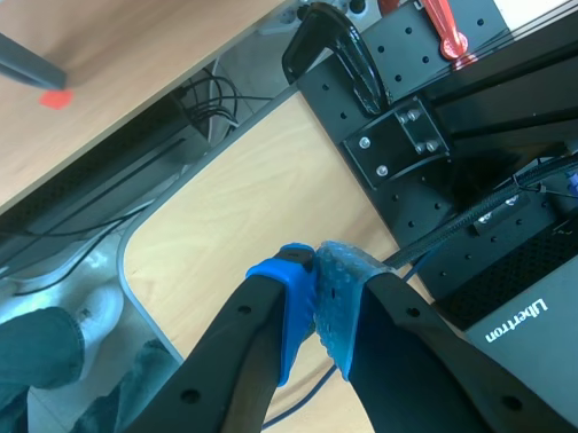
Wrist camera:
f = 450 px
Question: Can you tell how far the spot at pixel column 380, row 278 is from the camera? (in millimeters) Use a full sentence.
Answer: The depth of the spot at pixel column 380, row 278 is 105mm.

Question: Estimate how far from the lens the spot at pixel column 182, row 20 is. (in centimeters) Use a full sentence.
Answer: In this image, the depth of the spot at pixel column 182, row 20 is roughly 42.0cm.

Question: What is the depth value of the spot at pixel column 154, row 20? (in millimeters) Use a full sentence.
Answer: In this image, the depth of the spot at pixel column 154, row 20 is roughly 418mm.

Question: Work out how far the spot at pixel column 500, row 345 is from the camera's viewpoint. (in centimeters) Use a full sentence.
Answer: Relative to the camera, the spot at pixel column 500, row 345 sits at a depth of 37.2cm.

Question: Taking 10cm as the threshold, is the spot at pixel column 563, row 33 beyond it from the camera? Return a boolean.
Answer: true

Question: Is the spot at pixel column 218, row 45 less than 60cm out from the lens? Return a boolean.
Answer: true

